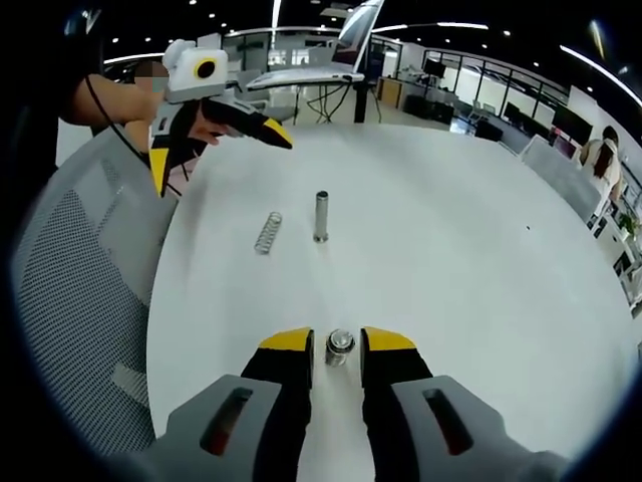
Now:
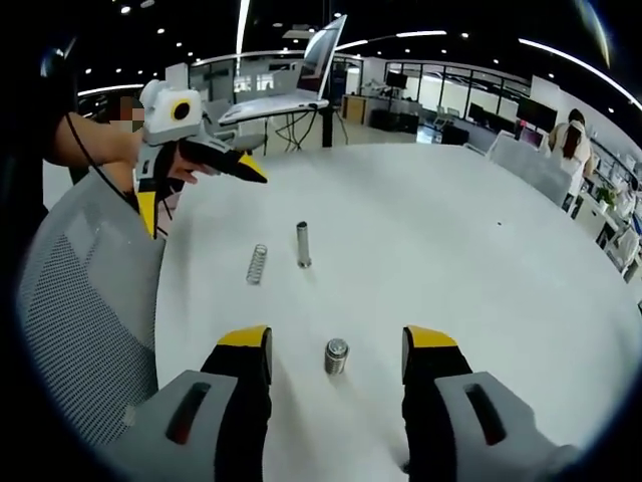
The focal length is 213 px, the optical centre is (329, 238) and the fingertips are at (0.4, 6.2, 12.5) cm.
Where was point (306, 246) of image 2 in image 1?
[324, 219]
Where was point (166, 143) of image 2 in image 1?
[187, 101]
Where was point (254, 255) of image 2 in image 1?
[267, 223]
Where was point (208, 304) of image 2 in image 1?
[211, 269]
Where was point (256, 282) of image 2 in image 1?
[265, 252]
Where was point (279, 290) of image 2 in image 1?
[289, 264]
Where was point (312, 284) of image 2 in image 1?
[326, 261]
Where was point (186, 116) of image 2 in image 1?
[210, 75]
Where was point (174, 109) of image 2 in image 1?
[197, 68]
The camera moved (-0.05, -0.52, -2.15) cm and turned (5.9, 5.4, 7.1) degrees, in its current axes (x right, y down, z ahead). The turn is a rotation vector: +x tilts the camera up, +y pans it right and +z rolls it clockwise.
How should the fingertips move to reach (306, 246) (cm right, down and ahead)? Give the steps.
Same point in image 1: (324, 219)
Lens distortion: small
Corrected for the turn = (324, 219) rotated by (-5.9, -5.4, -7.1) degrees = (303, 243)
Disparity in x = 303 - 306 = -3 px, too small to triangulate
Depth by eye ~ 23.2 cm
Right of the camera = (x - centre x) * depth / focal length = (306 - 329) * 23.2 / 213 = -2.5 cm
Down from the camera = (y - centre y) * depth / focal length = (246 - 238) * 23.2 / 213 = 0.9 cm
Offset = (right, down, depth) - fingertips = (-2.5, 0.9, 23.2) - (0.4, 6.2, 12.5) = (-2.9, -5.3, 10.7) cm
Between the fingers? no
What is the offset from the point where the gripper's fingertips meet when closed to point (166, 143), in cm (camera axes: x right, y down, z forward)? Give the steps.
Same point in image 1: (187, 101)
Lens distortion: too large to triangulate
Depth by eye ~ 16.9 cm
Right of the camera ~ -18.5 cm
Down from the camera ~ -10.8 cm
Offset = (right, down, depth) - fingertips = (-18.5, -10.8, 16.9) - (0.4, 6.2, 12.5) = (-18.9, -17.0, 4.4) cm
Between the fingers? no
